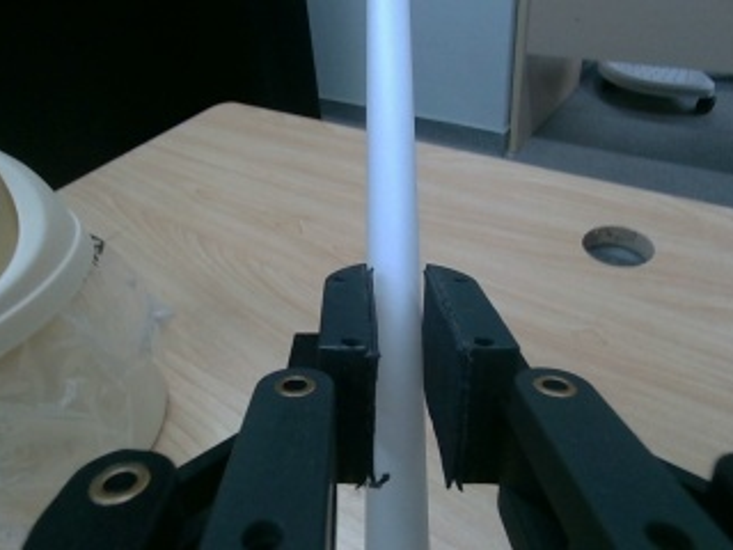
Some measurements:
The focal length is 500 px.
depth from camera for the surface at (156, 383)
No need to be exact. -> 305 mm
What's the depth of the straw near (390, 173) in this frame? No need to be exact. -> 101 mm
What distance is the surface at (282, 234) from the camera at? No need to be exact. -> 441 mm
